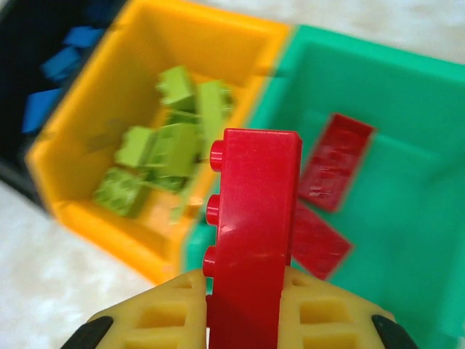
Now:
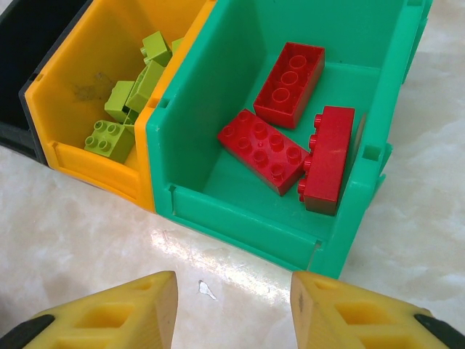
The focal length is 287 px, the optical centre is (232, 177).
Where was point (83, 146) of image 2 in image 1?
[91, 198]
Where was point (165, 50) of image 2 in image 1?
[190, 94]
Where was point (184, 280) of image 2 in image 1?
out of view
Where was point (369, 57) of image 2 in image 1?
[423, 140]
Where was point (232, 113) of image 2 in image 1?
hidden
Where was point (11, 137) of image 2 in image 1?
[8, 175]
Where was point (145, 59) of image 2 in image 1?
[164, 100]
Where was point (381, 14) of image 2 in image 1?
[456, 114]
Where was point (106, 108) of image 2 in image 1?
[118, 159]
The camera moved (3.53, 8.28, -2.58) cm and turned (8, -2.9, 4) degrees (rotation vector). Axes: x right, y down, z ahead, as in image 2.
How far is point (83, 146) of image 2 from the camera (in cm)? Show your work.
Match in image 1: (91, 198)
Lens distortion: small
With the camera's turn undone = (91, 198) rotated by (-8, 2.9, -4) degrees = (109, 247)
Disparity in y = 247 − 146 = 101 px
Pixels from centre = 247 − 177 = 70 px
Depth = (focal length × move down − pixels from centre × move ahead) / disparity = (287 × 8.28 − 70 × (-2.58)) / 101 = (2376.36 − (-180.6)) / 101 = 2556.96 / 101 = 25.3 cm
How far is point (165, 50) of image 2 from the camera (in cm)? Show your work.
Match in image 1: (190, 94)
Lens distortion: small
With the camera's turn undone = (190, 94) rotated by (-8, 2.9, -4) degrees = (202, 139)
Disparity in y = 139 − 50 = 89 px
Pixels from centre = 139 − 177 = -38 px
Depth = (focal length × move down − pixels from centre × move ahead) / disparity = (287 × 8.28 − (-38) × (-2.58)) / 89 = (2376.36 − 98.04) / 89 = 2278.32 / 89 = 25.6 cm
